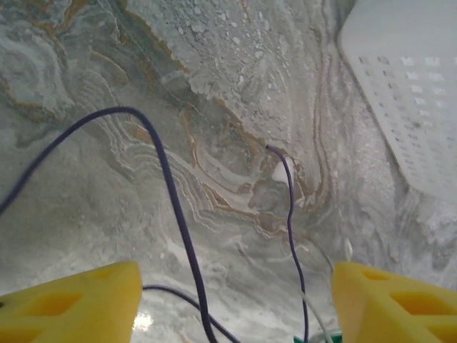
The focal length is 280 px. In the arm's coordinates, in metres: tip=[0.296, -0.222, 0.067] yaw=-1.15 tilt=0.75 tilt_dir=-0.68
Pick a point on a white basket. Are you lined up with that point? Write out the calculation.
White basket: at (398, 43)
Where the gripper would land if lowered straight down: (166, 235)
Gap right in the picture ≈ 0.113 m
Gap up in the picture ≈ 0.096 m
Picture right, in the arm's axes = (cos(yaw), sin(yaw)) = (cos(-1.15), sin(-1.15)) = (0.408, -0.913)
Picture up, in the arm's axes = (-sin(yaw), cos(yaw)) = (0.913, 0.408)
Move = gap right · picture right + gap up · picture up = 0.113 · (0.408, -0.913) + 0.096 · (0.913, 0.408) = (0.134, -0.064) m
Goal = tip + move = (0.296, -0.222) + (0.134, -0.064) = (0.430, -0.286) m
Distance to move = √(0.134² + (-0.064)²) = 0.148 m
Lined up (within 0.02 m)? 0.148 ≥ 0.02, so no
